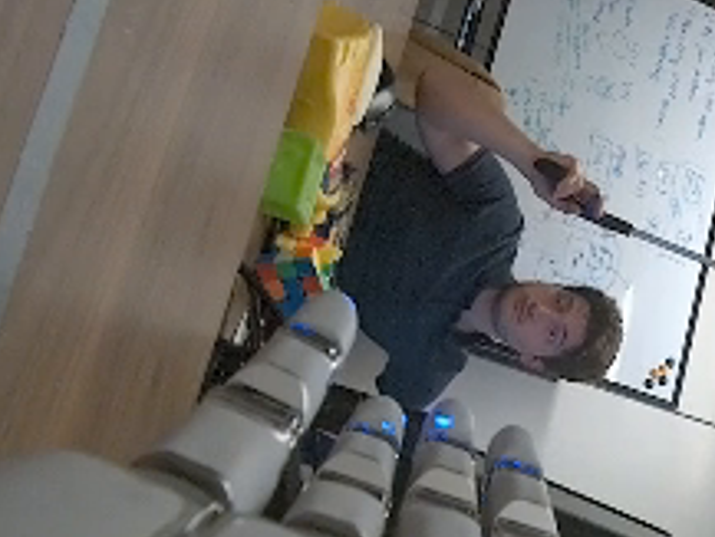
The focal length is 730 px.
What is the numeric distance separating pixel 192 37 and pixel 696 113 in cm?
206.9

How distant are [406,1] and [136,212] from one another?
919 mm

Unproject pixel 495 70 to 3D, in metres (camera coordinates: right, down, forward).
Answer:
(0.401, -0.516, 2.154)

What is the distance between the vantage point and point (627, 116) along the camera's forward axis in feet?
6.93

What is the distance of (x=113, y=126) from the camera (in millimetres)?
325

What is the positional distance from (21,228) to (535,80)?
6.624 feet

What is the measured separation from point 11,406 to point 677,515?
223.2 centimetres

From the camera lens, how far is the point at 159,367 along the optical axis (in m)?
0.44

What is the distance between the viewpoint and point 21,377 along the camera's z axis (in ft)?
0.99

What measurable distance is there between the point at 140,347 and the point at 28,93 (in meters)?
0.16

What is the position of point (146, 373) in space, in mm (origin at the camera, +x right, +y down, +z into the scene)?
(-101, 53, 420)

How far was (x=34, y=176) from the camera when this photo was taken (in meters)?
0.28

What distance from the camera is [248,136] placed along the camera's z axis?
0.48 m

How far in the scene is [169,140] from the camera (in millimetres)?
378

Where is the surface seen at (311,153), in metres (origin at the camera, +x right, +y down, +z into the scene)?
(-0.028, -0.079, 0.618)

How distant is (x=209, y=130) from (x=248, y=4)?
6.4 centimetres

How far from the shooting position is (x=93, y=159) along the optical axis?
315mm

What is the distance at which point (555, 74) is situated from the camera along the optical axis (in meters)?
2.14
